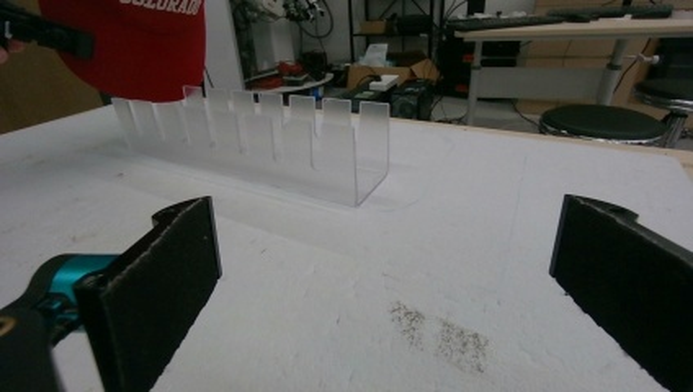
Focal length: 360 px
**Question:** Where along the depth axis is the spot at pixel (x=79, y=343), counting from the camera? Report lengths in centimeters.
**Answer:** 18.3

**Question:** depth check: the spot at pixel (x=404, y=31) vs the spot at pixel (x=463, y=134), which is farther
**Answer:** spot at pixel (x=404, y=31)

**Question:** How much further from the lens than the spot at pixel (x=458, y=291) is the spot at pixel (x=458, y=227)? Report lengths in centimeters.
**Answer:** 5.1

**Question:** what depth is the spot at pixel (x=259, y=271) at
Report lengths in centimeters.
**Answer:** 22.5

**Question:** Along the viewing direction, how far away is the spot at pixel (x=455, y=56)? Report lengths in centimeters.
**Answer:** 269.8

